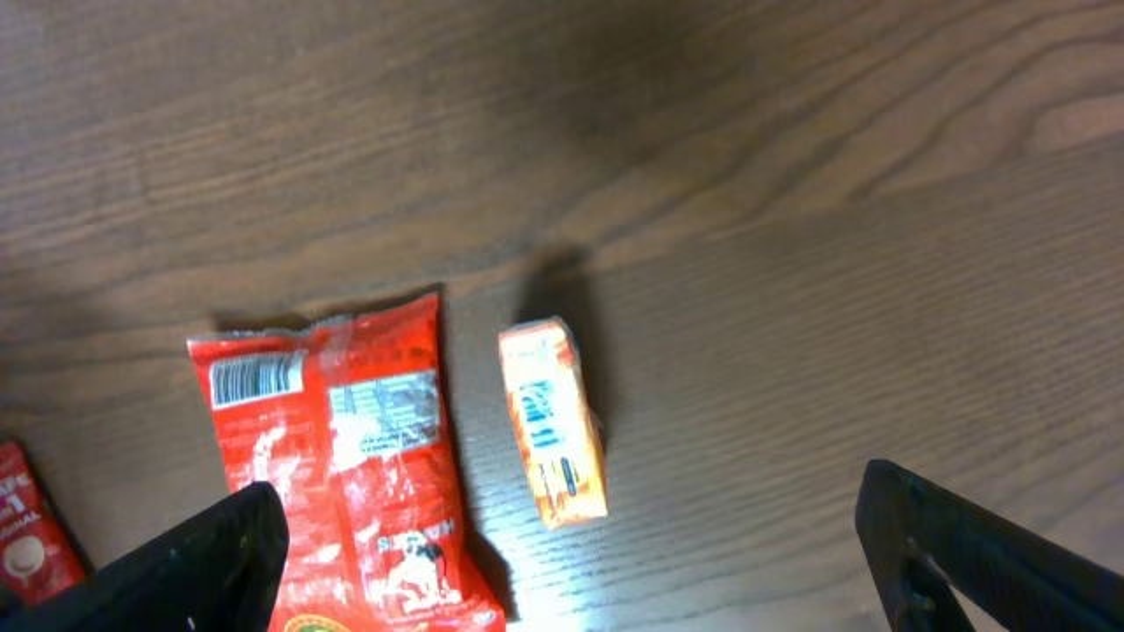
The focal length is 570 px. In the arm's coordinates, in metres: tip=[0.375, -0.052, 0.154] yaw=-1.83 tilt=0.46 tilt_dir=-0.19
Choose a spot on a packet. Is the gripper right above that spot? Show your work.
Packet: pixel (548, 409)
Where the gripper would land: (568, 418)
Error right in the picture ≈ -0.007 m
Error up in the picture ≈ 0.003 m
Picture right, in the arm's axes = (cos(yaw), sin(yaw)) = (cos(-1.83), sin(-1.83)) = (-0.256, -0.967)
Picture up, in the arm's axes = (-sin(yaw), cos(yaw)) = (0.967, -0.256)
Move = error right × picture right + error up × picture up = -0.007 × (-0.256, -0.967) + 0.003 × (0.967, -0.256) = (0.005, 0.006) m
New position = tip + move = (0.375, -0.052) + (0.005, 0.006) = (0.380, -0.046) m
Distance to move = √(0.005² + 0.006²) = 0.008 m
Lined up (within 0.02 m)? 0.008 < 0.02, so yes
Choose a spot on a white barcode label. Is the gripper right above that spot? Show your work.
White barcode label: pixel (252, 378)
Where the gripper would land: (568, 418)
Error right in the picture ≈ -0.131 m
Error up in the picture ≈ 0.012 m
Picture right, in the arm's axes = (cos(yaw), sin(yaw)) = (cos(-1.83), sin(-1.83)) = (-0.256, -0.967)
Picture up, in the arm's axes = (-sin(yaw), cos(yaw)) = (0.967, -0.256)
Move = error right × picture right + error up × picture up = -0.131 × (-0.256, -0.967) + 0.012 × (0.967, -0.256) = (0.045, 0.124) m
New position = tip + move = (0.375, -0.052) + (0.045, 0.124) = (0.420, 0.072) m
Distance to move = √(0.045² + 0.124²) = 0.132 m
Lined up (within 0.02 m)? 0.132 ≥ 0.02, so no
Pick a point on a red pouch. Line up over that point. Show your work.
Red pouch: pixel (322, 394)
Where the gripper would land: (568, 418)
Error right in the picture ≈ -0.101 m
Error up in the picture ≈ 0.005 m
Picture right, in the arm's axes = (cos(yaw), sin(yaw)) = (cos(-1.83), sin(-1.83)) = (-0.256, -0.967)
Picture up, in the arm's axes = (-sin(yaw), cos(yaw)) = (0.967, -0.256)
Move = error right × picture right + error up × picture up = -0.101 × (-0.256, -0.967) + 0.005 × (0.967, -0.256) = (0.031, 0.096) m
New position = tip + move = (0.375, -0.052) + (0.031, 0.096) = (0.406, 0.044) m
Distance to move = √(0.031² + 0.096²) = 0.101 m
Lined up already (within 0.02 m)? 0.101 ≥ 0.02, so no
